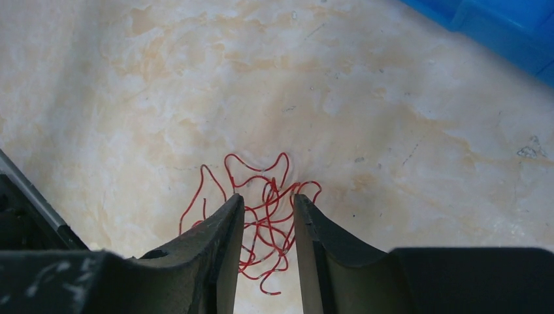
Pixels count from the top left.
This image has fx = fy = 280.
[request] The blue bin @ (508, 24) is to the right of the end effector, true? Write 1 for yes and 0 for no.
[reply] 1
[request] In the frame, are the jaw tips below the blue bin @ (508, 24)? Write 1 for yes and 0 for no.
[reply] 1
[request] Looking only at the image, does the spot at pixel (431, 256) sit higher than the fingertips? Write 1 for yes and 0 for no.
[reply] 0
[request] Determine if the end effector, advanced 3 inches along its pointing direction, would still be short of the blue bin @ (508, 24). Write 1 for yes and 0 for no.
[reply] 0
